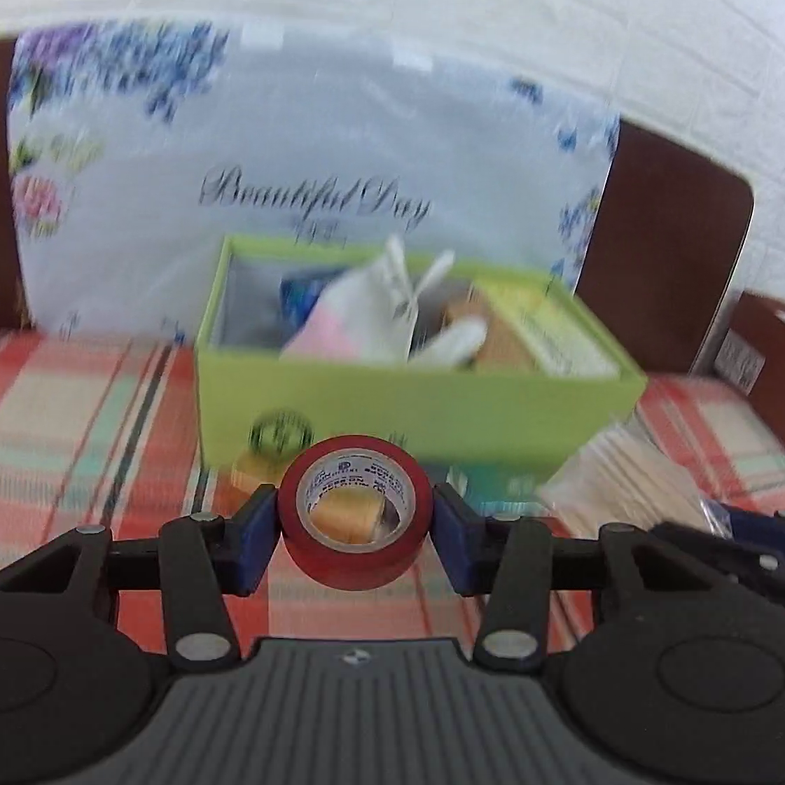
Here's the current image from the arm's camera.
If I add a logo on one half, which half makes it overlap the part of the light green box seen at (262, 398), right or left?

Left

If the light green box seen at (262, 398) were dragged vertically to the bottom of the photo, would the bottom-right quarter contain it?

No

